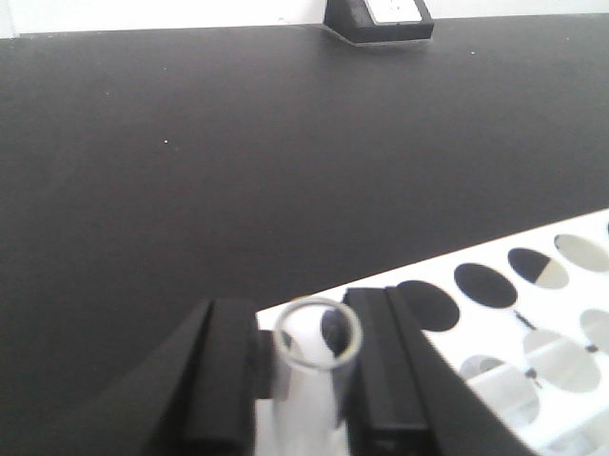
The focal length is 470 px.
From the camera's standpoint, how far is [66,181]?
1.142 ft

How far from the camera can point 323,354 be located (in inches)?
3.61

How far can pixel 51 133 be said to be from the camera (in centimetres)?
39.7

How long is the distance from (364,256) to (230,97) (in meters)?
0.254

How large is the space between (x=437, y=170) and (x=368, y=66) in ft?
0.796

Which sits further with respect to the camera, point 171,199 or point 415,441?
point 171,199

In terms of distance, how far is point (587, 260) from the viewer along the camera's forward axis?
0.200 m

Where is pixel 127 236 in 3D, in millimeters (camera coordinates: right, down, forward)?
(-108, 18, 310)

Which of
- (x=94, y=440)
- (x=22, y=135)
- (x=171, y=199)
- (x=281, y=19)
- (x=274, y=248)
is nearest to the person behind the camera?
(x=94, y=440)

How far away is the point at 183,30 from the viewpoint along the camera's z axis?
2.062 feet

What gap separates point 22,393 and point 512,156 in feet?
1.439

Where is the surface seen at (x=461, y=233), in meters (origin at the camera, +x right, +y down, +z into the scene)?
(0.127, 0.019, 0.355)

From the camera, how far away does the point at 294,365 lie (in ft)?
0.294

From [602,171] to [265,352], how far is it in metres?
0.474

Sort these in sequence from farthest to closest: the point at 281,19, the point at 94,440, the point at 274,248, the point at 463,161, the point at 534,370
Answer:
the point at 281,19 > the point at 463,161 > the point at 274,248 > the point at 534,370 > the point at 94,440

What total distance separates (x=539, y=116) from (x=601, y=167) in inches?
4.13

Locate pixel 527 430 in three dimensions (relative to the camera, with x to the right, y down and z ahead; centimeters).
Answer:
(6.6, 6.3, 13.3)

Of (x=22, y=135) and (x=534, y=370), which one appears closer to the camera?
(x=534, y=370)

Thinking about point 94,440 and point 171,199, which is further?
point 171,199

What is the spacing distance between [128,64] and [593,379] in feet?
1.688

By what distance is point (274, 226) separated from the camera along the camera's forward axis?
33.6cm

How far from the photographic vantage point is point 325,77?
22.24 inches

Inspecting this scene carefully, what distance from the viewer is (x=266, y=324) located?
130 millimetres
